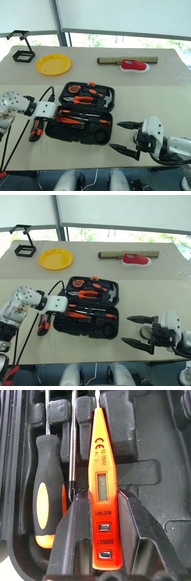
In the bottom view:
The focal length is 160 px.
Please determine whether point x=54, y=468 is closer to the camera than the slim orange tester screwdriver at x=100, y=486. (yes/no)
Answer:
no
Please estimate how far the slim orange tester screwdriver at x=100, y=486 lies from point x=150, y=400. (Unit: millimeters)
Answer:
84 millimeters
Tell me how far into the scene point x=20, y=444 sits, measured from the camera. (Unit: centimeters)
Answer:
12.1 centimeters
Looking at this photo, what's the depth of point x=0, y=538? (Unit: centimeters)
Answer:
10.9 centimeters
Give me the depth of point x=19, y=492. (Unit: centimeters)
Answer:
11.6 centimeters
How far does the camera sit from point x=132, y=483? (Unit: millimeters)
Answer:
117 millimeters
